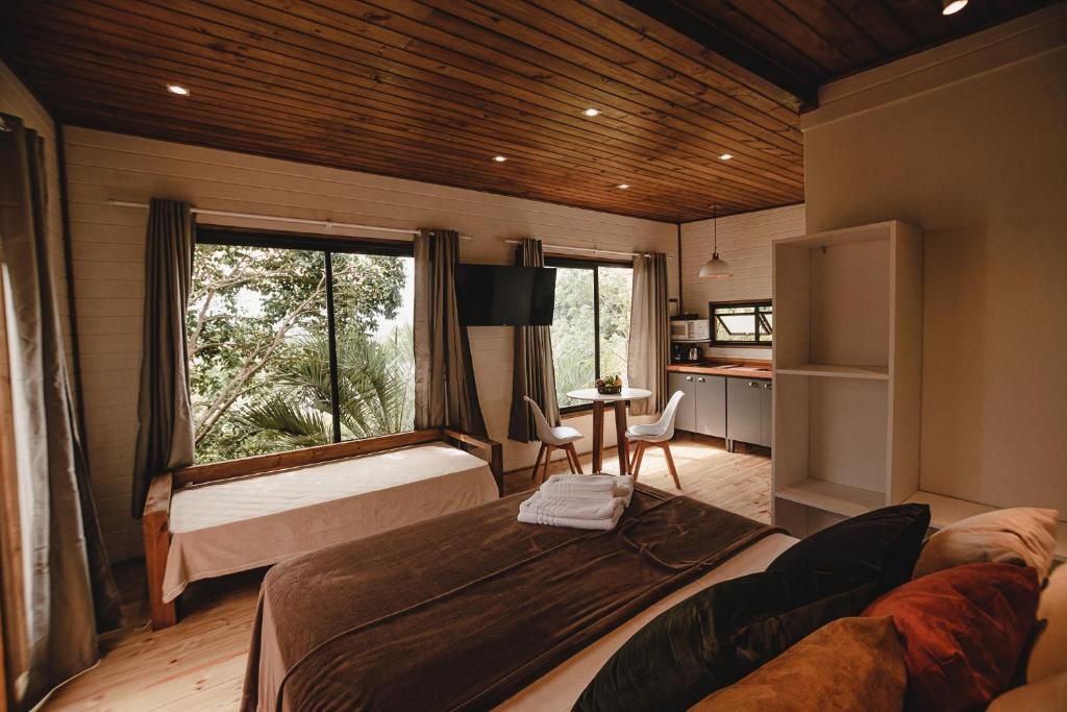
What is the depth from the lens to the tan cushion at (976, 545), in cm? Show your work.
Edges: (924, 544), (1056, 547)
True size across the line of sight ≈ 32.5 cm
Size in the image = √((1056 − 924)² + (547 − 544)²) = 132 px
Focal length ≈ 500 px
Distance from the camera = focal length × true size / size in the image = 500 × 32.5 / 132 = 123.1 cm
